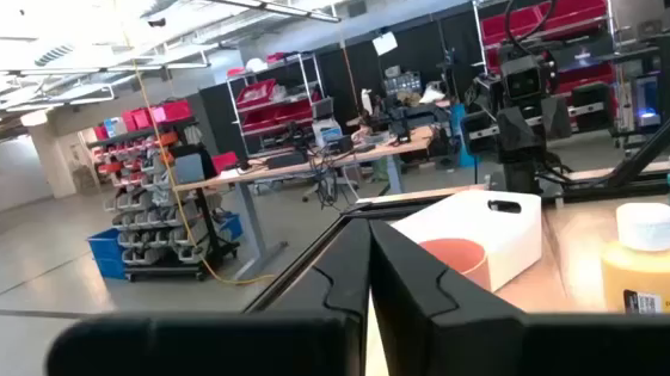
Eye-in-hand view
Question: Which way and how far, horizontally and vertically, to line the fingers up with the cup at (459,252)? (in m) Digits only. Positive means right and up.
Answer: [0.099, -0.125]

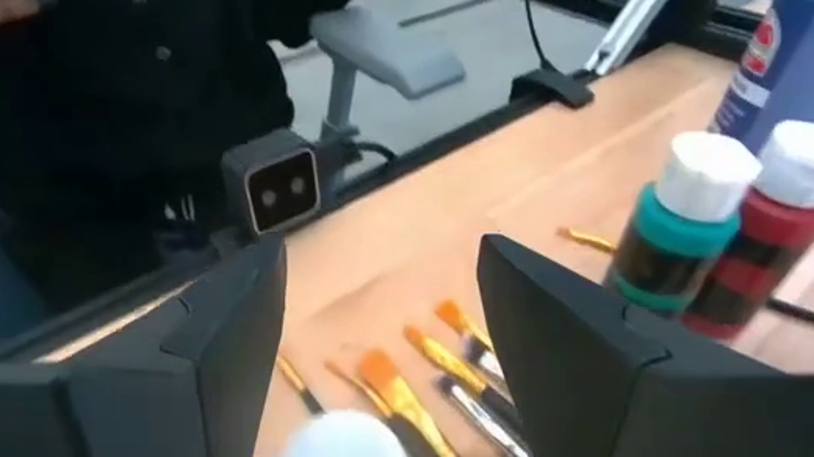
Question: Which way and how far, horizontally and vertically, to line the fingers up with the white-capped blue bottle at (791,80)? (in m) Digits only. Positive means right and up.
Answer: [0.205, 0.025]

